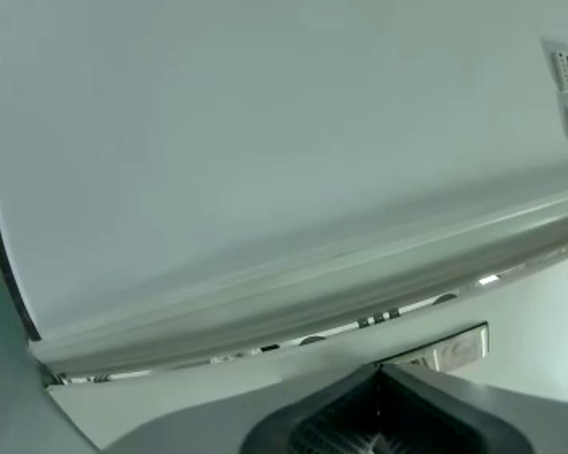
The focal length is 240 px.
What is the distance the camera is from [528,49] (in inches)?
9.13

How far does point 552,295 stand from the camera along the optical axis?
24.7 centimetres

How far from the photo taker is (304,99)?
1.105 feet

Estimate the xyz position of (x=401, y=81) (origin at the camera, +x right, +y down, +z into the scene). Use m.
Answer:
(0.155, -0.221, 0.301)

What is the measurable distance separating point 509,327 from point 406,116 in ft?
1.323

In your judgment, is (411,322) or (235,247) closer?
(411,322)

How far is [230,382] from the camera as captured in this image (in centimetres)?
38.8

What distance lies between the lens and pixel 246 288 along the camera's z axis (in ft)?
1.248

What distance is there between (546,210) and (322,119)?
40.9 centimetres

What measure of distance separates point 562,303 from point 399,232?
377mm

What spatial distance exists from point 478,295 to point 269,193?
0.357m

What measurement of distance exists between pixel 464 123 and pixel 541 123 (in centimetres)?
16.6

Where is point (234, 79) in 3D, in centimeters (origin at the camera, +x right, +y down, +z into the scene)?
(-8.6, -21.8, 35.7)

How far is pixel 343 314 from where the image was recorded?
339 millimetres

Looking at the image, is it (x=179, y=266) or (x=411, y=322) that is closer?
(x=411, y=322)

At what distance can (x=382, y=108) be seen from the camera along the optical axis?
12.33 inches

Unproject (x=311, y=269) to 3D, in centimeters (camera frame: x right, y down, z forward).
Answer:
(3.8, 6.2, 35.5)

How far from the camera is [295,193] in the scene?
357mm

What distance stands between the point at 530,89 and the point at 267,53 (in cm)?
43.9

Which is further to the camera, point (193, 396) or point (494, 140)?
point (193, 396)

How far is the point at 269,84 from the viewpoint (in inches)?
13.62
